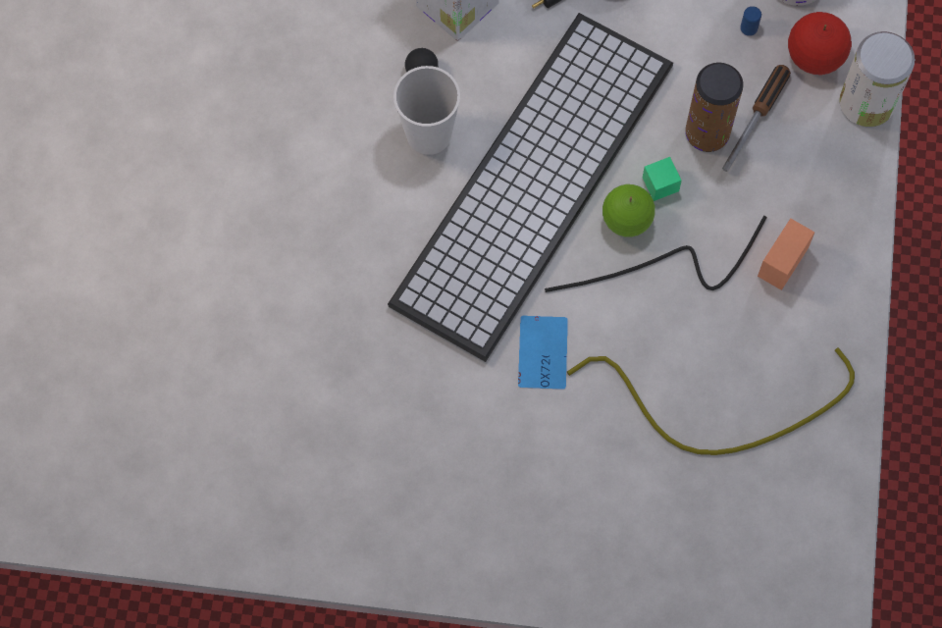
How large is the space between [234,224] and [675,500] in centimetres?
60.0

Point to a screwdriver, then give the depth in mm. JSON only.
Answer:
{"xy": [761, 107], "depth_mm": 2369}

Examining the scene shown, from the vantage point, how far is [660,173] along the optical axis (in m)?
2.327

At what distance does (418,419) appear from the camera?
2262 millimetres

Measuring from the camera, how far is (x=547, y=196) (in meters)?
2.334

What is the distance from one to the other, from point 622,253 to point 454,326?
0.216 m

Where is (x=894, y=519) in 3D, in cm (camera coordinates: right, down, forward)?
(66.3, 32.2, 316.0)

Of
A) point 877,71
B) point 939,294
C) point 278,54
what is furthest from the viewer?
point 939,294

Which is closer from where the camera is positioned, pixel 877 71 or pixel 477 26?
pixel 877 71

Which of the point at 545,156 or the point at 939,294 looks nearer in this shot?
the point at 545,156

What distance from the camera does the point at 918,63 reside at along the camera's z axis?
3430 millimetres

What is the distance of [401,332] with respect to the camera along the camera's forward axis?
2.297m

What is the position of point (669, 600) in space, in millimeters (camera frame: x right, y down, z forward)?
(216, 310, 2191)

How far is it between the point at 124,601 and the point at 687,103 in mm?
1282

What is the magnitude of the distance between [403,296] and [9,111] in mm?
530

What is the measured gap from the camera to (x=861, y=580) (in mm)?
2197

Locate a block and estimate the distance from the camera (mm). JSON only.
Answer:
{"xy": [661, 179], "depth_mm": 2324}

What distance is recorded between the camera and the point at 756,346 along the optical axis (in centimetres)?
228.9

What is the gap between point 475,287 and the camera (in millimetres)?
2298
